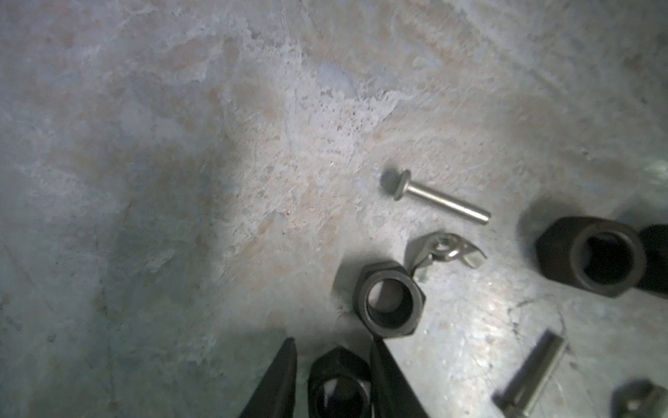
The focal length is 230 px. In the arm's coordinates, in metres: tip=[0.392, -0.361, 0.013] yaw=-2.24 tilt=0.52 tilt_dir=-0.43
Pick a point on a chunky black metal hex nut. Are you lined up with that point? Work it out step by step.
Chunky black metal hex nut: pixel (339, 386)
Spot straight below the gripper: (331, 343)
Error right in the picture ≈ 0.004 m
Error up in the picture ≈ -0.010 m
Picture right, in the arm's axes = (cos(yaw), sin(yaw)) = (cos(-2.24), sin(-2.24)) = (-0.620, -0.784)
Picture up, in the arm's axes = (-sin(yaw), cos(yaw)) = (0.784, -0.620)
Move = error right × picture right + error up × picture up = 0.004 × (-0.620, -0.784) + (-0.010) × (0.784, -0.620) = (-0.010, 0.003) m
New position = tip + move = (0.392, -0.361) + (-0.010, 0.003) = (0.382, -0.358) m
Distance to move = √((-0.010)² + 0.003²) = 0.010 m
Lined up (within 0.02 m)? 0.010 < 0.02, so yes
